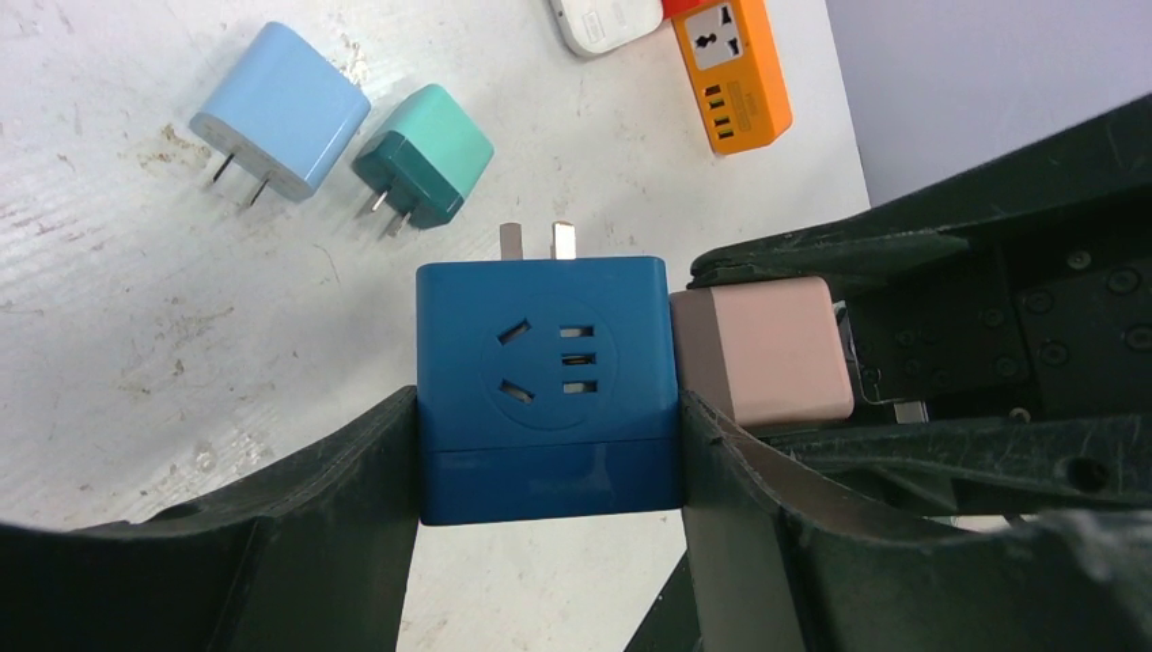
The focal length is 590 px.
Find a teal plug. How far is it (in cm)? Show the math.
Position in the image: (421, 162)
Endpoints: (389, 204), (466, 114)
Span in the image = √((466 − 389)² + (204 − 114)²) = 118 px
True span ≈ 5.0 cm
Distance from the camera = focal length × true span / span in the image = 590 × 5.0 / 118 = 25.0 cm
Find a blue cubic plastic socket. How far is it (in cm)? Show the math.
Position in the image: (545, 366)
Endpoints: (418, 395), (677, 384)
Span in the image = √((677 − 418)² + (395 − 384)²) = 259 px
True span ≈ 5.8 cm
Distance from the camera = focal length × true span / span in the image = 590 × 5.8 / 259 = 13.2 cm
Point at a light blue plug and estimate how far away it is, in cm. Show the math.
Position in the image: (281, 114)
Endpoints: (243, 168), (326, 61)
Span in the image = √((326 − 243)² + (168 − 61)²) = 135 px
True span ≈ 4.7 cm
Distance from the camera = focal length × true span / span in the image = 590 × 4.7 / 135 = 20.5 cm
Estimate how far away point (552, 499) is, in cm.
12.6
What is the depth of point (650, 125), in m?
0.378
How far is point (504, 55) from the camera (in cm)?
29.4
